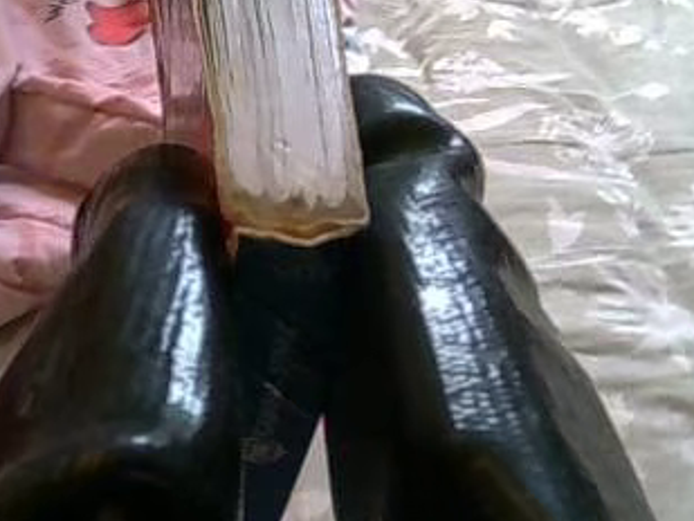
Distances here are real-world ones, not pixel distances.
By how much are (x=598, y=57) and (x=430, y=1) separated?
0.16 m

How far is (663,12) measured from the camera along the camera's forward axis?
0.85 m

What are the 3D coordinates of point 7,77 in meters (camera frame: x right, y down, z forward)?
(-0.222, -0.120, 0.566)

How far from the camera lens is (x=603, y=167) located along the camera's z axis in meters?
0.69

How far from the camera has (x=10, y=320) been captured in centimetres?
51.0

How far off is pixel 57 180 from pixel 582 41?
1.585 feet

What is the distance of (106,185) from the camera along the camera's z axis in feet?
0.24

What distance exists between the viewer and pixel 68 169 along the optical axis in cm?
56.8

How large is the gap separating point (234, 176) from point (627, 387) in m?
0.51

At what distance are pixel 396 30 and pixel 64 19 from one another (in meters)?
0.29

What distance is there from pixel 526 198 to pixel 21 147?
35.2 cm

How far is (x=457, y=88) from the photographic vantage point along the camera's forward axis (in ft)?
2.47

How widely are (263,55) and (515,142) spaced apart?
0.65 m

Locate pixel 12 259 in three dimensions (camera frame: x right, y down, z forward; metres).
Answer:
(-0.197, 0.000, 0.509)

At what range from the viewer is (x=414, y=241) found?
0.07 meters

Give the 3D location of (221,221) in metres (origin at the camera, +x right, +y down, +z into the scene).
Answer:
(-0.010, -0.003, 0.069)

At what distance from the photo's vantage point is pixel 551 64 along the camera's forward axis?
78.8cm

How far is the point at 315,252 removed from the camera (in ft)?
0.23

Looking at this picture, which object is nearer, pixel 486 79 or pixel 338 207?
pixel 338 207
